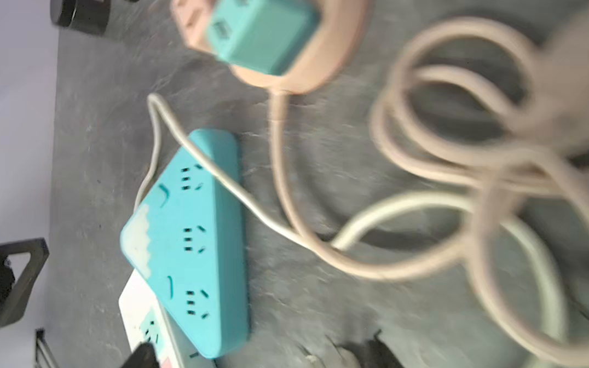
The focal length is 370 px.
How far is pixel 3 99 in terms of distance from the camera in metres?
0.605

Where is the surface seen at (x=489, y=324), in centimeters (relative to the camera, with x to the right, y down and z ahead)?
(8.1, 5.5, 17.1)

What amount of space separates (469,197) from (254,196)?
14.3 cm

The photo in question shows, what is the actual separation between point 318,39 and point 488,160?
100 mm

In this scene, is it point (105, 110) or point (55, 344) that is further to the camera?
point (55, 344)

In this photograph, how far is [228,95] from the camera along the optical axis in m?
0.287

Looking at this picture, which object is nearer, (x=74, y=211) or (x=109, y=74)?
(x=109, y=74)

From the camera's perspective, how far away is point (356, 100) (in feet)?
0.697

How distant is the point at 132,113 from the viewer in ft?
1.324

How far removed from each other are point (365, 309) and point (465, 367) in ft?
0.165

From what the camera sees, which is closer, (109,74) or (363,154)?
(363,154)

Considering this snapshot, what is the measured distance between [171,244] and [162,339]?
8.0cm

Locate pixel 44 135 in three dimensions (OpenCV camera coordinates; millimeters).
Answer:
(-486, -88, 658)

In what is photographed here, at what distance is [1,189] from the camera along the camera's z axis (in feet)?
2.059

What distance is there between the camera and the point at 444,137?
0.597ft

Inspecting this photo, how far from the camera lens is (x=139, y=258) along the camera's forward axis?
0.979 ft

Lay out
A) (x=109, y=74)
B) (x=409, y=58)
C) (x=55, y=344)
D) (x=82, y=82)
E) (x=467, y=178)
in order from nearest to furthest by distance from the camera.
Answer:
(x=467, y=178)
(x=409, y=58)
(x=109, y=74)
(x=82, y=82)
(x=55, y=344)

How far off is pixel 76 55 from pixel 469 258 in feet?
2.034

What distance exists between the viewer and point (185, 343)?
0.960 ft

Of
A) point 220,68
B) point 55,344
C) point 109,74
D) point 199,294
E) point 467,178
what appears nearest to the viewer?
point 467,178

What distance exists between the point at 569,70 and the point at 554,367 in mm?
106

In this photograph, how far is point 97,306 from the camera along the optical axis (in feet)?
1.553

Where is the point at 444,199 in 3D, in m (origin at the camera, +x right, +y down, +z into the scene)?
(0.067, 0.006, 0.177)
